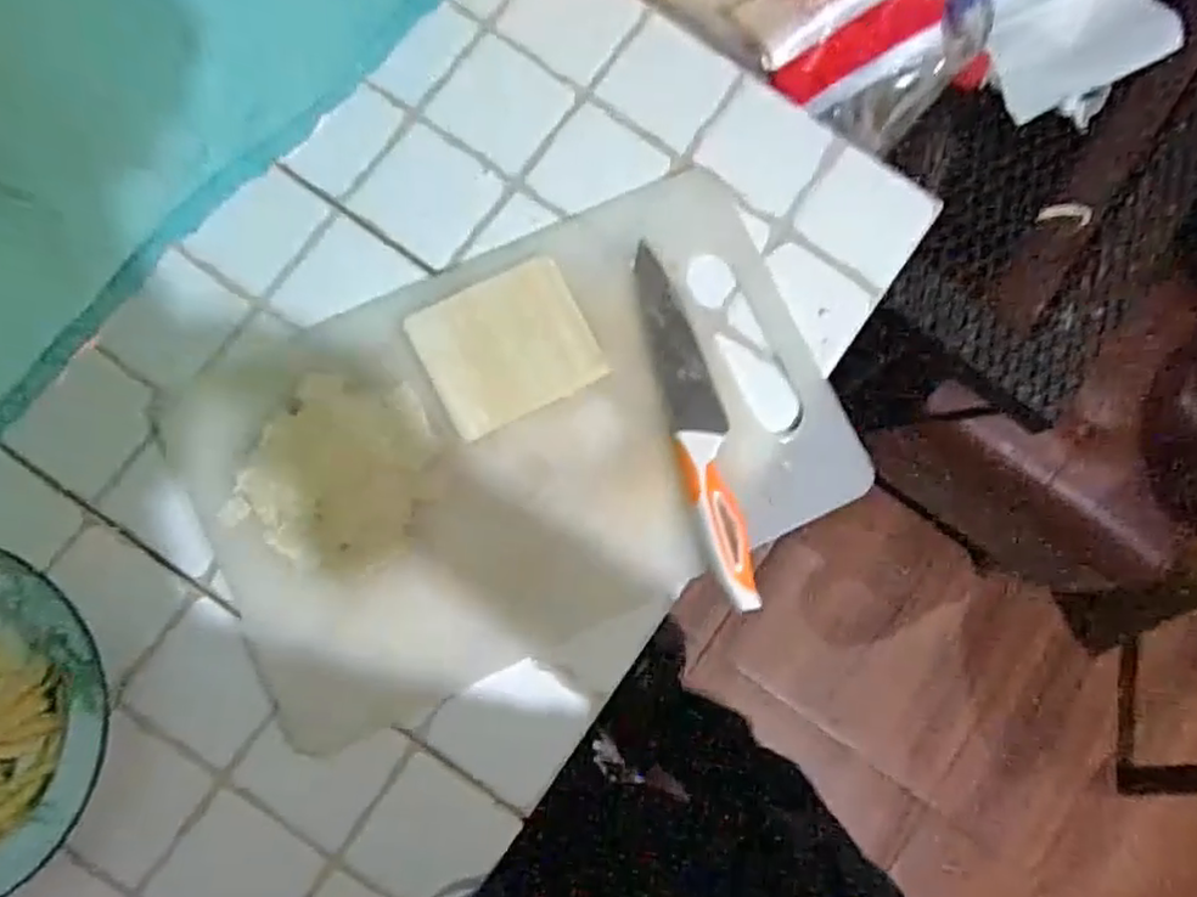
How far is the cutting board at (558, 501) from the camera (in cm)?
50.4
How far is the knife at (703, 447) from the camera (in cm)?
50.7
